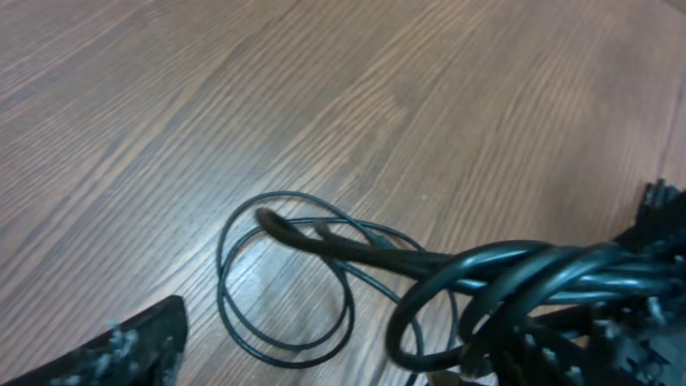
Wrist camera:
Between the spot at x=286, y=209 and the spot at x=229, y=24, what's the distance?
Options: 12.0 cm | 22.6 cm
22.6 cm

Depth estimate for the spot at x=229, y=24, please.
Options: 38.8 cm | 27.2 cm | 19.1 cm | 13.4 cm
38.8 cm

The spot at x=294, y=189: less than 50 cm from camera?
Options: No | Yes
Yes

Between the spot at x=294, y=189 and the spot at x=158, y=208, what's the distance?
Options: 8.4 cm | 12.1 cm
12.1 cm

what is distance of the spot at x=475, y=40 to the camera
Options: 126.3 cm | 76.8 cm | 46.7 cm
46.7 cm

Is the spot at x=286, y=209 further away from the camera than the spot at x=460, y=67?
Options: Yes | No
No

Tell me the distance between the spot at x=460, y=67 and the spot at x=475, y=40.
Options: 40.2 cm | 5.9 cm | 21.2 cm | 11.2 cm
5.9 cm

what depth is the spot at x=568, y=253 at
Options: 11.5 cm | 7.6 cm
7.6 cm

